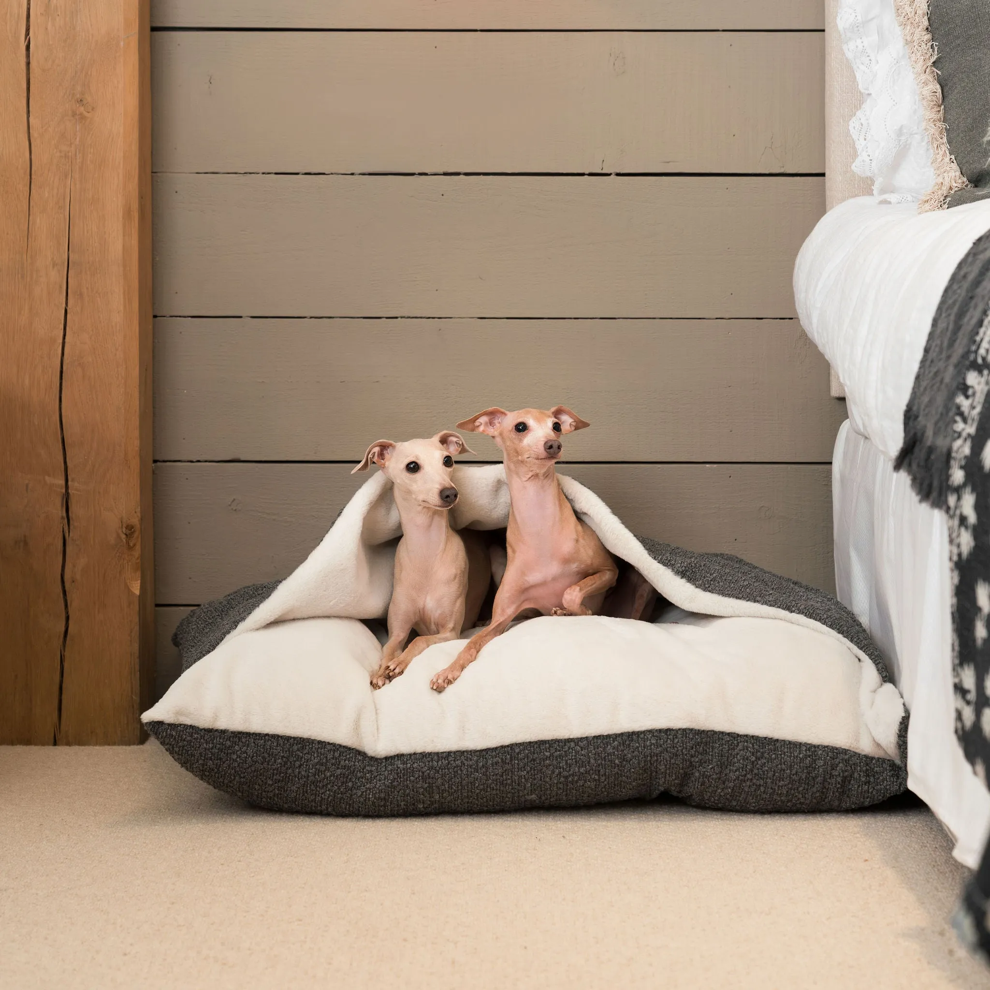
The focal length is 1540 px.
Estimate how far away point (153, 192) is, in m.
2.360
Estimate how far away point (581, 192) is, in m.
2.373
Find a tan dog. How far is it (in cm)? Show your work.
Position in the image: (537, 531)
Opposite edges: (537, 612), (541, 410)
Span in the image = √((541 - 537)² + (612 - 410)²) = 202 px
Actual span ≈ 27.7 cm
Depth = focal length · actual span / span in the image = 1540 · 27.7 / 202 = 211.2 cm
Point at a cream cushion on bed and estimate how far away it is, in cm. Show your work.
Position in the image: (542, 684)
Opposite edges: (150, 714), (892, 690)
Span in the image = √((892 - 150)² + (714 - 690)²) = 742 px
Actual span ≈ 89.2 cm
Depth = focal length · actual span / span in the image = 1540 · 89.2 / 742 = 185.1 cm
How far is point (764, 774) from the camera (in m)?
1.811
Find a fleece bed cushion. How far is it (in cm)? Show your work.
Position in the image: (534, 691)
Opposite edges: (172, 685), (897, 697)
Span in the image = √((897 - 172)² + (697 - 685)²) = 725 px
Actual span ≈ 86.5 cm
Depth = focal length · actual span / span in the image = 1540 · 86.5 / 725 = 183.7 cm
